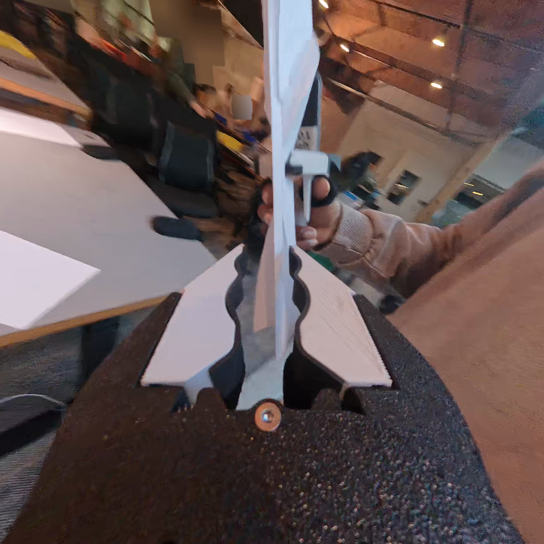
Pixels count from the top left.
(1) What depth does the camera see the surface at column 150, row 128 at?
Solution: 2039 millimeters
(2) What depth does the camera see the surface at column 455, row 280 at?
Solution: 225 millimeters
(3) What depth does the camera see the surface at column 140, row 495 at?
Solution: 41 millimeters
